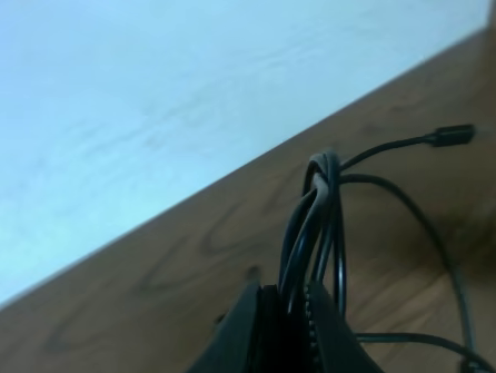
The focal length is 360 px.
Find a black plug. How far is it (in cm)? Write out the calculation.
Pixel: (449, 135)
Edges: (427, 139), (474, 133)
Span in the image = √((474 − 427)² + (139 − 133)²) = 47 px
True span ≈ 7.6 cm
Depth = focal length × true span ÷ span in the image = 360 × 7.6 ÷ 47 = 58.2 cm
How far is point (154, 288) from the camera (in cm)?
45.1
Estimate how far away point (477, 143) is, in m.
0.559
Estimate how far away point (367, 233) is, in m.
0.467
